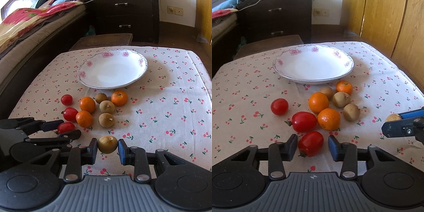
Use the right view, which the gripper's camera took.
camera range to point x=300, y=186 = 5.0 centimeters
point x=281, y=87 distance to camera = 24.0 centimeters
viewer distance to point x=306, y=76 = 25.7 centimeters
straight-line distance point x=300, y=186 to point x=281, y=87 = 21.6 centimeters
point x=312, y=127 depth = 16.6 centimeters
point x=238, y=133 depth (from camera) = 16.2 centimeters
